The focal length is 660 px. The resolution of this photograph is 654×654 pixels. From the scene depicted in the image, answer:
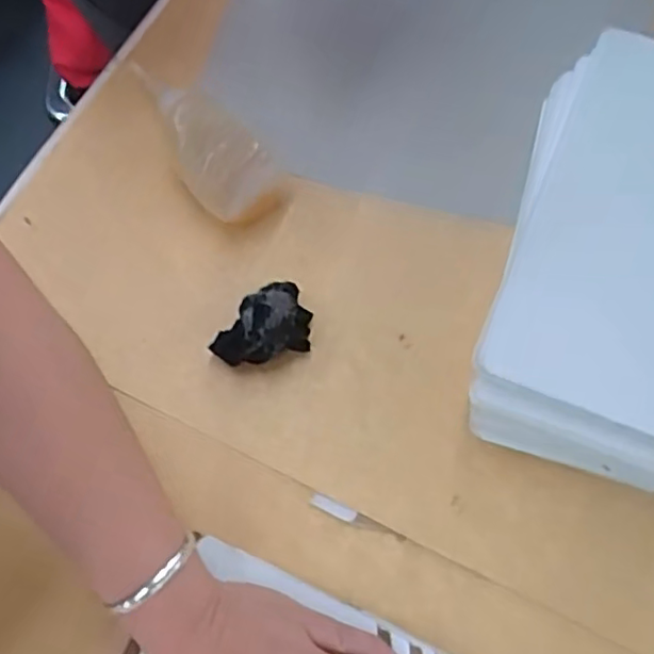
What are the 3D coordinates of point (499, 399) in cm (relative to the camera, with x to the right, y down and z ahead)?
(10.4, 4.5, 41.7)

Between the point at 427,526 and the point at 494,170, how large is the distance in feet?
3.009

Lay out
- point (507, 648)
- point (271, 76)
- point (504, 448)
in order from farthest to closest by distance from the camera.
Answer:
point (271, 76) > point (504, 448) > point (507, 648)

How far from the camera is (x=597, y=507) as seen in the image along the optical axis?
0.432 m

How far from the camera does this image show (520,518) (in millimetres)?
431

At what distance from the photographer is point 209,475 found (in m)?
0.435

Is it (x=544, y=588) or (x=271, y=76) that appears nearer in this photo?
(x=544, y=588)

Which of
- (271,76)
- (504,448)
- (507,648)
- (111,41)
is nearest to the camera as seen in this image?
(507,648)

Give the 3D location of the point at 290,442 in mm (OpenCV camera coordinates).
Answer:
(-25, 78, 443)

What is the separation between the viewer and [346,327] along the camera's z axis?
1.568ft

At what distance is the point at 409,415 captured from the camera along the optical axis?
457 millimetres

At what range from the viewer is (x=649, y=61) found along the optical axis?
1.636 feet

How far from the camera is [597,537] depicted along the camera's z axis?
425mm

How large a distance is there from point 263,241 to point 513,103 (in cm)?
75.4

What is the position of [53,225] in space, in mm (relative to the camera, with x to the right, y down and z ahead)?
(-222, -83, 520)

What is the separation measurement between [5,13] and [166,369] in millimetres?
1308

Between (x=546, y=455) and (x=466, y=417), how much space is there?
0.055 metres

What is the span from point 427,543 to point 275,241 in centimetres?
23.4

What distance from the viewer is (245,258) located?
491 millimetres

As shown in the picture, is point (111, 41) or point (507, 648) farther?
point (111, 41)

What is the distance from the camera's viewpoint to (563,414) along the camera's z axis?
15.96 inches

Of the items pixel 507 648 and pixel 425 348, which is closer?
pixel 507 648

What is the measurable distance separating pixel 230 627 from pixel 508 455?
20.9 centimetres
